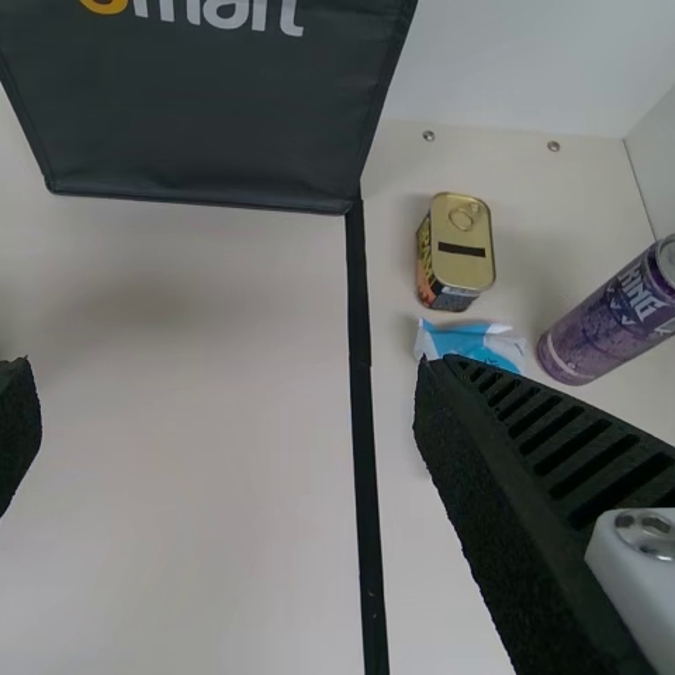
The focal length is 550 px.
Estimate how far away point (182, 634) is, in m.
0.38
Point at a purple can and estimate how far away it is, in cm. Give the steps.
Pixel: (664, 291)
Endpoints: (613, 277), (653, 347)
Apparent size = √((653 - 613)² + (347 - 277)²) = 81 px
Real size ≈ 5.7 cm
Distance = focal length × real size / apparent size = 550 × 5.7 / 81 = 38.7 cm
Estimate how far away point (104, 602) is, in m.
0.38
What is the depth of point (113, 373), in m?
0.45
